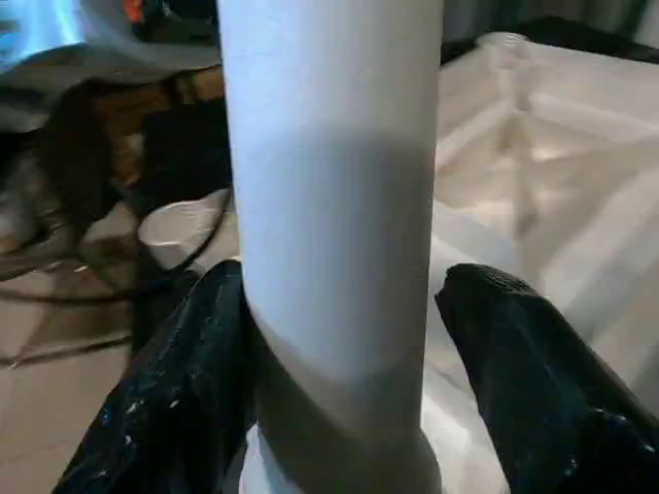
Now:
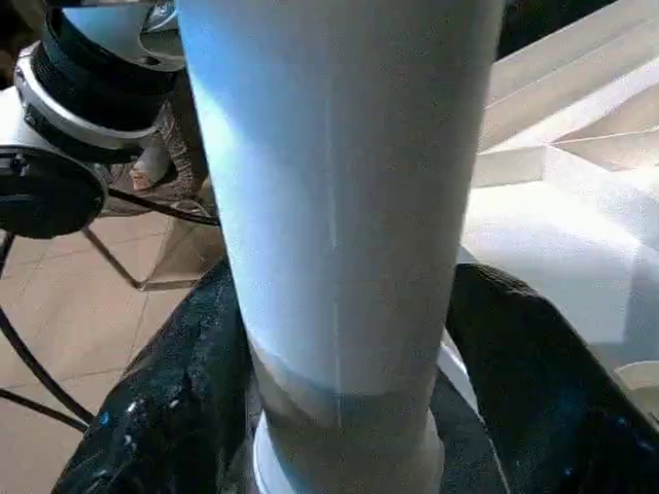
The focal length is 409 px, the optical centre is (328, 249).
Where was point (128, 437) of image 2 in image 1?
on the gripper
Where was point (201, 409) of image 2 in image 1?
on the gripper
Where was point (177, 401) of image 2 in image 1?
on the gripper
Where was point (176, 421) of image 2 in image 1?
on the gripper
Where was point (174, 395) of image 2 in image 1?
on the gripper
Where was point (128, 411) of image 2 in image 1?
on the gripper
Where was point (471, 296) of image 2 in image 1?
on the gripper
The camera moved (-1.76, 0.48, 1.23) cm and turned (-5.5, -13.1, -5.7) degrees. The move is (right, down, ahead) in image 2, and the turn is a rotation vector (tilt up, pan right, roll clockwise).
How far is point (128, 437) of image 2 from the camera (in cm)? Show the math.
Same point in image 1: it moves with the camera, so can't triangulate
Depth ≈ 5.6 cm
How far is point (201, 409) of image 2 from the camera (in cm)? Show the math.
Same point in image 1: it moves with the camera, so can't triangulate
Depth ≈ 6.3 cm
